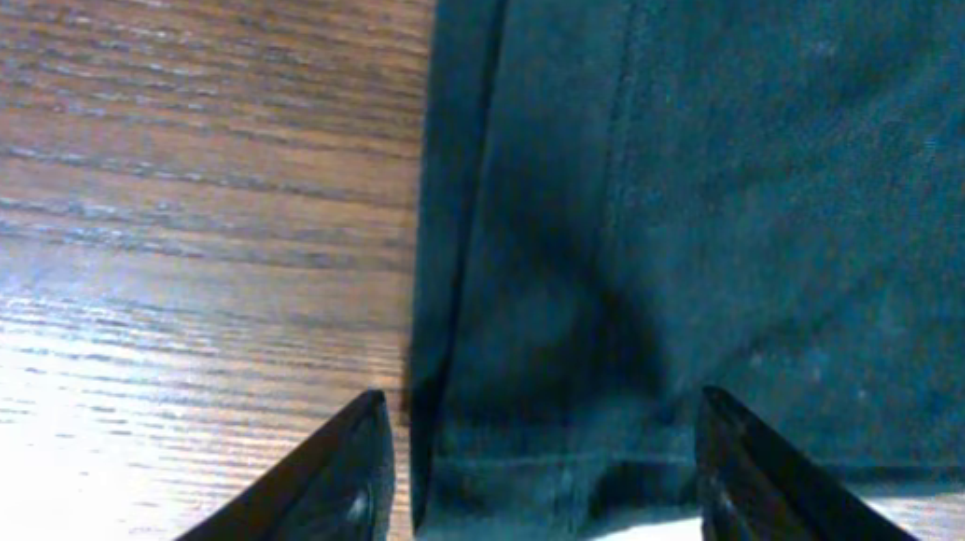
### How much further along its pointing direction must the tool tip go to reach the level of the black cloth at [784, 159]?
approximately 0.030 m

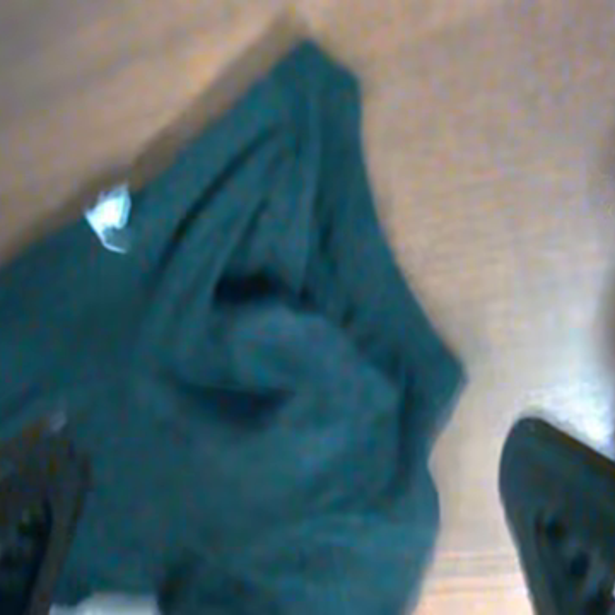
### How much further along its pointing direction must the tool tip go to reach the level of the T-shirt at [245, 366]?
approximately 0.178 m

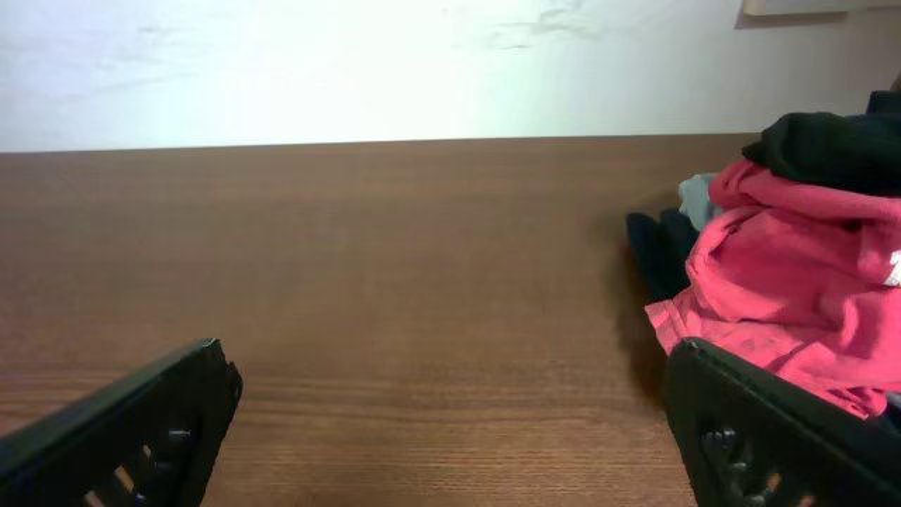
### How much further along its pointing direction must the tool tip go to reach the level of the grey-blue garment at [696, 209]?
approximately 0.264 m

